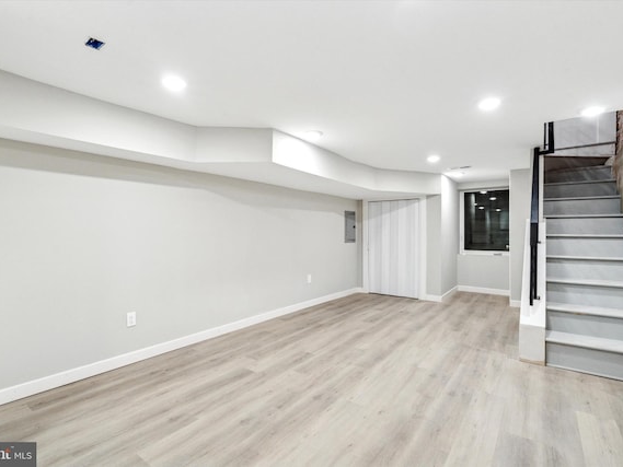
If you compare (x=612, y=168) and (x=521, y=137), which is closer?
(x=521, y=137)

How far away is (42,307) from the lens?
254 cm

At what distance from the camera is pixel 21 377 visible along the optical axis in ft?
8.01

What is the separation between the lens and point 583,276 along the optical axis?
3410 mm

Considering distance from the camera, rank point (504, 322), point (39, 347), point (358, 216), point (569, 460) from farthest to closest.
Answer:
point (358, 216)
point (504, 322)
point (39, 347)
point (569, 460)

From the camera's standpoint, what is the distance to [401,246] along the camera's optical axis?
6.07 metres

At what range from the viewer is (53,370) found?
2591 mm

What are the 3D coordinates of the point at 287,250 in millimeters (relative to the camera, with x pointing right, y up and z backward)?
(-354, -258, -4851)

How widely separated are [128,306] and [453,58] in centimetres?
325

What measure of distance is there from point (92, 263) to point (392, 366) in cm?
279

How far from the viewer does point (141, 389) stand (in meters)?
2.57

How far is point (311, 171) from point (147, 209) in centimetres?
176

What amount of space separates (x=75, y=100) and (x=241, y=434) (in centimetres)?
259

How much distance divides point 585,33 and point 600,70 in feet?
1.92

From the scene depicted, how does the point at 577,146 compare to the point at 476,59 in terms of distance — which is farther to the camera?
the point at 577,146

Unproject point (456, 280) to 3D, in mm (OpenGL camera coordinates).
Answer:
(2886, -939, -6582)

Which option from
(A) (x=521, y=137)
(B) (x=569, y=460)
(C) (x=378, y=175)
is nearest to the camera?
(B) (x=569, y=460)

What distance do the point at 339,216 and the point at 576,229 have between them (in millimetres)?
3372

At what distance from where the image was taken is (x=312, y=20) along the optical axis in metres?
1.60

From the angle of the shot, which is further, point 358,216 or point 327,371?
point 358,216

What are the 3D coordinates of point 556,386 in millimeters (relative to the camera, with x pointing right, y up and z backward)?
(1941, -1213, -2610)

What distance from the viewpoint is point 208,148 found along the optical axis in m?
3.19

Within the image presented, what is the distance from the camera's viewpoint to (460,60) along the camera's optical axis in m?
1.96
